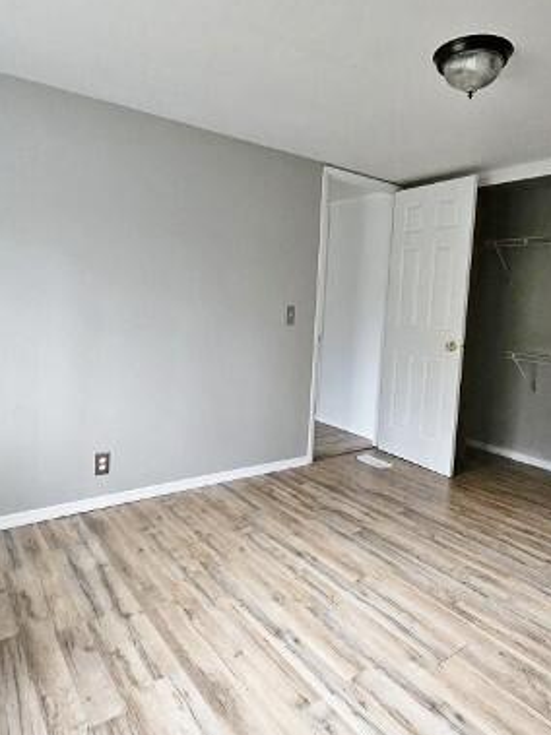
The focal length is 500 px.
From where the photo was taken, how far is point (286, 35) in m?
1.89

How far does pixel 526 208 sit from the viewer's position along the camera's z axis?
13.2 feet

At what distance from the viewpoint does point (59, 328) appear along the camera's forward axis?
8.72 feet

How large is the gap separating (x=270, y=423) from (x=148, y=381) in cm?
99

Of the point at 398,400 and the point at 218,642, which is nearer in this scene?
the point at 218,642

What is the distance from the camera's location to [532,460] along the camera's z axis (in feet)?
13.3

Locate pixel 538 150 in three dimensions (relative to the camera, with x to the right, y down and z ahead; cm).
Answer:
(162, -134, 298)

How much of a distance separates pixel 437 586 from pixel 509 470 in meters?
2.04

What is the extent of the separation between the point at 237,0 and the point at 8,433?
2.19 m

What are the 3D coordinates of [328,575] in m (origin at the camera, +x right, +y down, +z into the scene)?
(0.25, 0.95, 2.28)

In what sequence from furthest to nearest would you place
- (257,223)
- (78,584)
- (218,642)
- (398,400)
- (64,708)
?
1. (398,400)
2. (257,223)
3. (78,584)
4. (218,642)
5. (64,708)

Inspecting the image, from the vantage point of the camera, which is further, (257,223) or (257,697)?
(257,223)

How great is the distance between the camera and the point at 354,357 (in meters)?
4.60

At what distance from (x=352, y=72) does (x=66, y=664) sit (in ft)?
8.34

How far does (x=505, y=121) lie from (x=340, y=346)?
99.2 inches

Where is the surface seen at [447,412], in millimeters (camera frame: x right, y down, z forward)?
(1267, 327, 3595)

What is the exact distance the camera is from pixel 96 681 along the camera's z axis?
1.62 m

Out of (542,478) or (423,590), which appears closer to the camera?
(423,590)

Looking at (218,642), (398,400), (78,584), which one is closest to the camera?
(218,642)

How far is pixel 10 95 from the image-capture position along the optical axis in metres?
2.42

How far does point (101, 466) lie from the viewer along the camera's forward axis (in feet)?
9.45

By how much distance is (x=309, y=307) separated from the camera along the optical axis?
143 inches

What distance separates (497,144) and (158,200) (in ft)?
6.71
